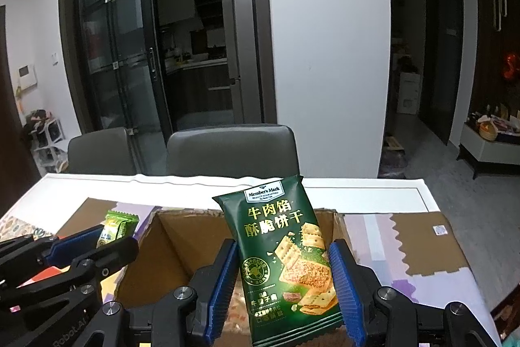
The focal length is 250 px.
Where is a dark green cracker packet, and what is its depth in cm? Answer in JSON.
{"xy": [292, 306], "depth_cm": 10.1}
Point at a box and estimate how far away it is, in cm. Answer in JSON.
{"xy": [179, 242], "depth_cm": 32.2}
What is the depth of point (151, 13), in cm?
111.8
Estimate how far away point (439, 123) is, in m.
2.540
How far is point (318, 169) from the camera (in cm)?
150.0
